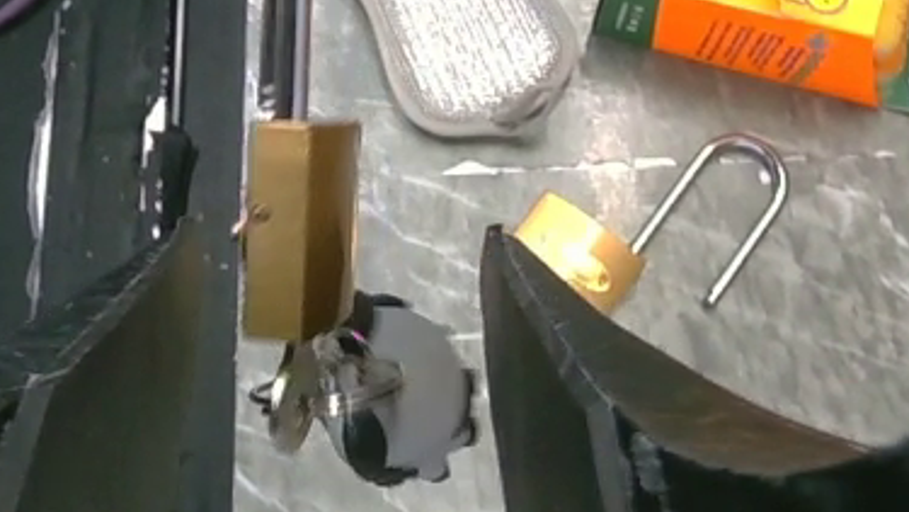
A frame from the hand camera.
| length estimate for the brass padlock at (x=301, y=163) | 0.026 m |
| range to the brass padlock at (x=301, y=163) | 0.115 m |
